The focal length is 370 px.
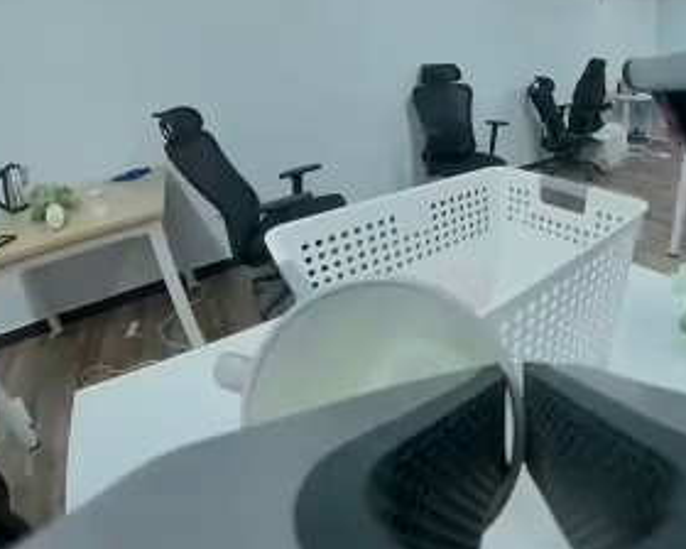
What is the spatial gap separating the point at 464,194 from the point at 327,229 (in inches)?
7.96

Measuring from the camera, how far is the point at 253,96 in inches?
90.00

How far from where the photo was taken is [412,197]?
0.469 meters

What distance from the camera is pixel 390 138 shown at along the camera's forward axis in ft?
8.980

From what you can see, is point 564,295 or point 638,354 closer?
point 564,295

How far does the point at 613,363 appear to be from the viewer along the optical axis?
383 millimetres

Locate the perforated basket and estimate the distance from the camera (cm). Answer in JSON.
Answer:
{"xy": [481, 241], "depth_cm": 53.6}

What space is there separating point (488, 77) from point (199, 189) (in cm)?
252.3

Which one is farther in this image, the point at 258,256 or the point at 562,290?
the point at 258,256

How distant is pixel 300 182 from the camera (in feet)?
7.219

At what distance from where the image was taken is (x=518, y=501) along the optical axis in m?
0.305

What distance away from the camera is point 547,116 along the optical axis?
2.852 metres

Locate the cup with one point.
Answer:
[354, 351]

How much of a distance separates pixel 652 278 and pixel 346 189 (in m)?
2.446

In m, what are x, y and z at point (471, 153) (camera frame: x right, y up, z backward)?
(0.953, 0.934, -2.666)

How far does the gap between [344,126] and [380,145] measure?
332 millimetres

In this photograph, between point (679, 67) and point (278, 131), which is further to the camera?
point (278, 131)

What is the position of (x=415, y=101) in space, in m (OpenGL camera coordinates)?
(0.466, 1.268, -2.549)

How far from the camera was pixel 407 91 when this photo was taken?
103.13 inches
